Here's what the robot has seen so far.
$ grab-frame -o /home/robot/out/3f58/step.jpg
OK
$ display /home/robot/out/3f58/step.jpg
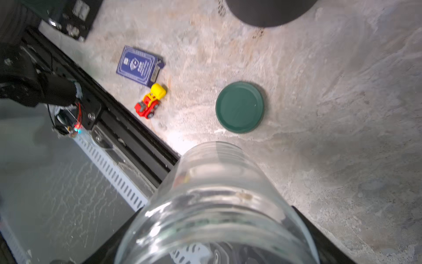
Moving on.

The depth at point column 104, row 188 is 0.333 m.
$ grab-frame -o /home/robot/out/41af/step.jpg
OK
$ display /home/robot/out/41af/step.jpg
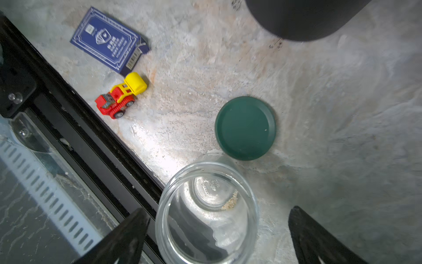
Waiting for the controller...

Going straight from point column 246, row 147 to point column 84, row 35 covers 0.279 m.
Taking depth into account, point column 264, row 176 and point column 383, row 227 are 0.172 m apart.
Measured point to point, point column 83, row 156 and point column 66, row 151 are 0.029 m apart.
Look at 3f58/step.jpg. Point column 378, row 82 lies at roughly 0.217 m from the camera.
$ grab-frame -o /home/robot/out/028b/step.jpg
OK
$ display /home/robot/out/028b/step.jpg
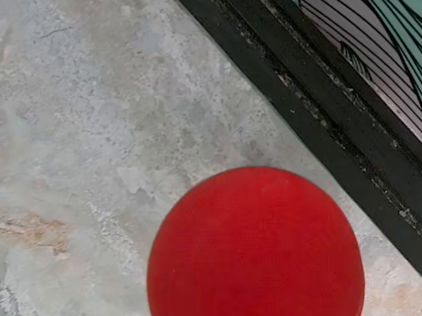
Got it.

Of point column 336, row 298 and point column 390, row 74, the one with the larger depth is point column 390, row 74.
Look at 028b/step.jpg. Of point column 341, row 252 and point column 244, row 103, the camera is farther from point column 244, row 103.
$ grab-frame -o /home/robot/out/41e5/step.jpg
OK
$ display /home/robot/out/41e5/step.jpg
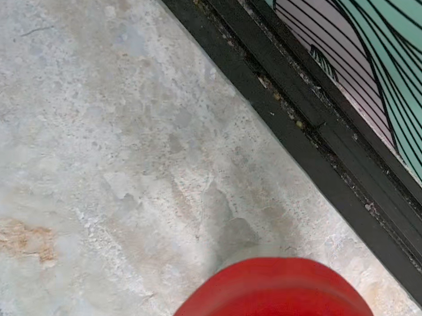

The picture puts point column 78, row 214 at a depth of 0.196 m.
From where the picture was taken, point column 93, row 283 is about 0.189 m away.
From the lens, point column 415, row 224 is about 0.197 m away.
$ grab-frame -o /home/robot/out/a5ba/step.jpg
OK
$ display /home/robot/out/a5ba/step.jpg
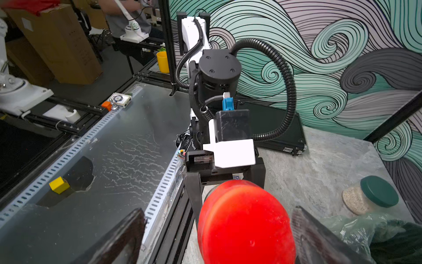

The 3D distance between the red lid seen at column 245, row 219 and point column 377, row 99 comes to 0.804 m.
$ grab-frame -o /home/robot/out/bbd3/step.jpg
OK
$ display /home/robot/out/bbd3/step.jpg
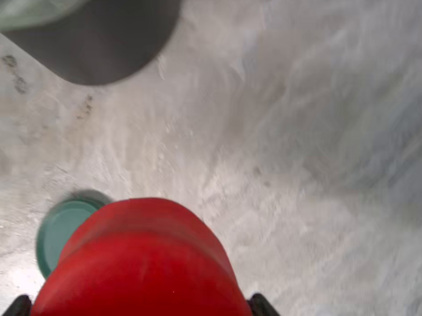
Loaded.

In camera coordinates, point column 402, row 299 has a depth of 0.296 m.
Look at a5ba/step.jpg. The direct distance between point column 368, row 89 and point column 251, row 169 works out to 0.691 m.
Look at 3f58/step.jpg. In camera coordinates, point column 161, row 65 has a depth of 0.311 m.
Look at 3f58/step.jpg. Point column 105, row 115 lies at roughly 0.345 m from the camera.
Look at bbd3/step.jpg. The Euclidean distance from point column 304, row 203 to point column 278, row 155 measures 0.045 m.
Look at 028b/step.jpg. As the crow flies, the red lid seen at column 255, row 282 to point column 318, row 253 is 0.022 m.
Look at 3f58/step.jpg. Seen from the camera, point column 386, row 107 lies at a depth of 0.212 m.
